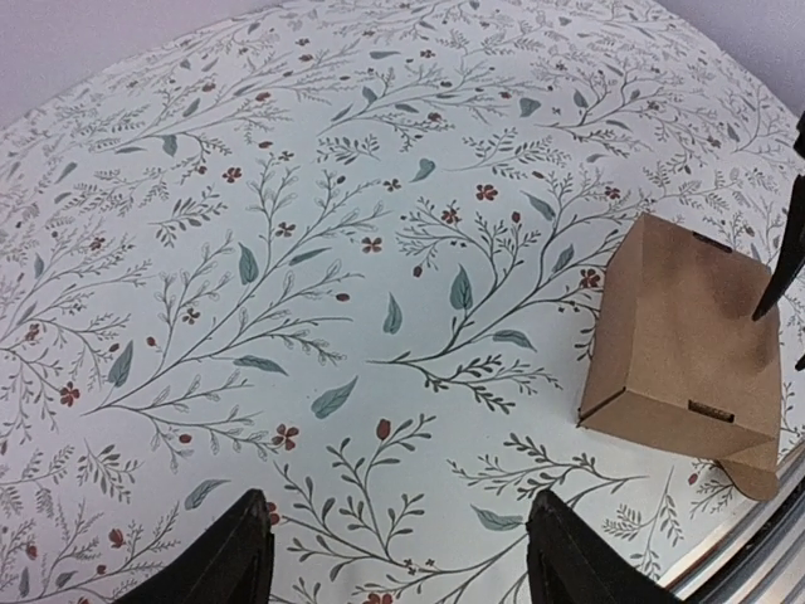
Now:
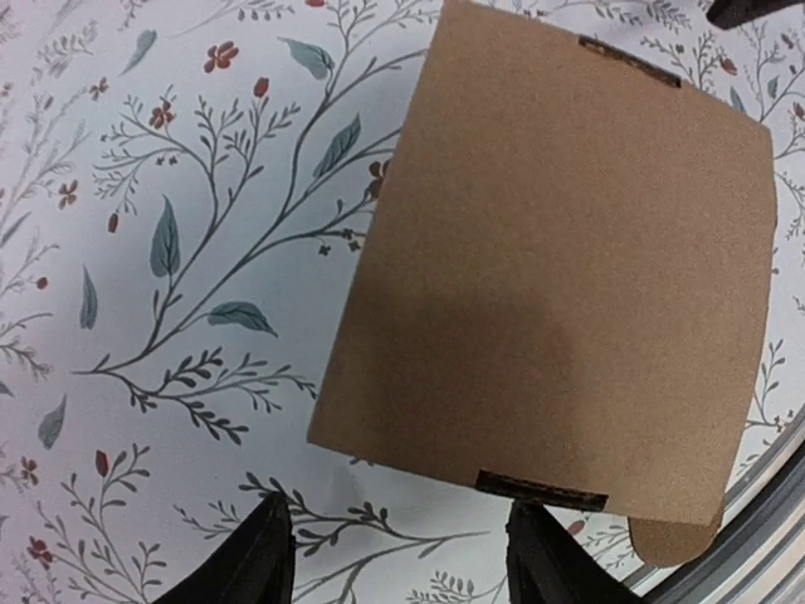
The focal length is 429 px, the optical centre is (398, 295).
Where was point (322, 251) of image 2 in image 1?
[560, 310]
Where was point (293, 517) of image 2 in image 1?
[538, 464]
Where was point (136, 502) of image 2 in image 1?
[411, 459]
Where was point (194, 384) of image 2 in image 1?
[479, 375]
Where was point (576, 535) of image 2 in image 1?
[693, 484]
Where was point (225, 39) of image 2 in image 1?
[487, 182]
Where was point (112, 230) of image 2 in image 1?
[416, 276]
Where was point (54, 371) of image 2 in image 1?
[347, 359]
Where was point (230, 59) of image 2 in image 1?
[493, 196]
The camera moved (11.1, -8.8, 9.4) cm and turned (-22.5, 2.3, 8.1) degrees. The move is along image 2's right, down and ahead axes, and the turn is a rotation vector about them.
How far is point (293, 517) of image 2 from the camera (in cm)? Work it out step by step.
Same point in image 1: (538, 464)
Lens distortion: too large to triangulate
Depth ≈ 13.8 cm
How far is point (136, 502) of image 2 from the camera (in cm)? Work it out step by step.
Same point in image 1: (411, 459)
Lens distortion: too large to triangulate
Depth ≈ 13.9 cm
